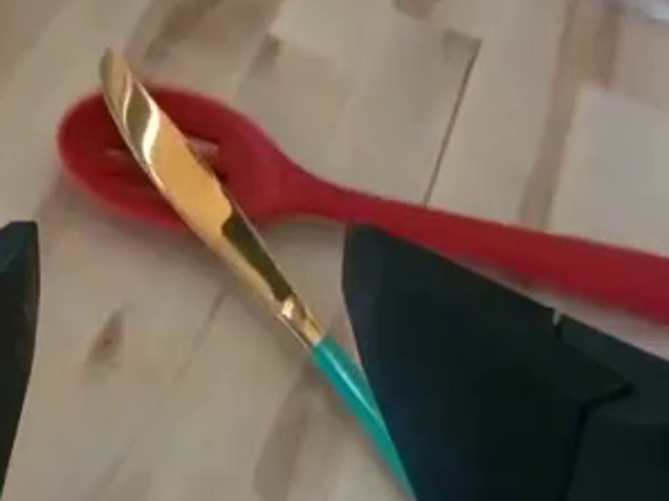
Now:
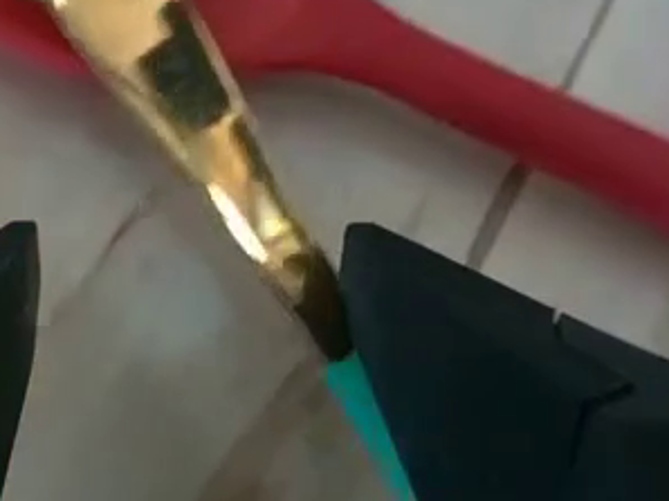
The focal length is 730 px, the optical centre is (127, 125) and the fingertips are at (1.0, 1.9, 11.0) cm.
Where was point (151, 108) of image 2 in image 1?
[219, 244]
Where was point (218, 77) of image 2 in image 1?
[246, 224]
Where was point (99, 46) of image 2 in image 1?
[193, 219]
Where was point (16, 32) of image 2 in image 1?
[155, 218]
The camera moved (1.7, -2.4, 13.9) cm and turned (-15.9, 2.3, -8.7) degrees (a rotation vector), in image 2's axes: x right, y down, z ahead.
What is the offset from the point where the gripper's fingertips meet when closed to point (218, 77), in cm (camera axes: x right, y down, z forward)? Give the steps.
Match in image 1: (246, 224)
Lens distortion: small
With the camera's turn undone = (246, 224) rotated by (15.9, -2.3, 8.7) degrees = (215, 35)
Parallax in y = 35 - 77 = -42 px
Pixels from centre = 35 - 125 = -90 px
Depth = (focal length * move down - pixels from centre * move ahead) / parallax = (730 * (-2.4) - (-90) * 13.9) / (-42) = (-1752 - (-1251)) / (-42) = -501 / (-42) = 11.9 cm
Right of the camera = (x - centre x) * depth / focal length = (218 - 127) * 11.9 / 730 = 1.5 cm
Down from the camera = (y - centre y) * depth / focal length = (77 - 125) * 11.9 / 730 = -0.8 cm
Offset = (right, down, depth) - fingertips = (1.5, -0.8, 11.9) - (1.0, 1.9, 11.0) = (0.5, -2.7, 0.9) cm
If I closed now, would that point be between the fingertips? no
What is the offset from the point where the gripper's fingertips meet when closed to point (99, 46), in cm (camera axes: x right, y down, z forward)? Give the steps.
Match in image 1: (193, 219)
Lens distortion: small
With the camera's turn undone = (193, 219) rotated by (15.9, -2.3, 8.7) degrees = (164, 23)
Parallax in x = 164 - 99 = 65 px
Pixels from centre = 164 - 127 = 37 px
Depth = (focal length * move right - pixels from centre * move ahead) / parallax = (730 * 1.7 - 37 * 13.9) / 65 = (1241 - 514.3) / 65 = 726.7 / 65 = 11.2 cm
Right of the camera = (x - centre x) * depth / focal length = (99 - 127) * 11.2 / 730 = -0.4 cm
Down from the camera = (y - centre y) * depth / focal length = (46 - 125) * 11.2 / 730 = -1.2 cm
Offset = (right, down, depth) - fingertips = (-0.4, -1.2, 11.2) - (1.0, 1.9, 11.0) = (-1.4, -3.1, 0.2) cm
If I closed now, would that point be between the fingertips? no
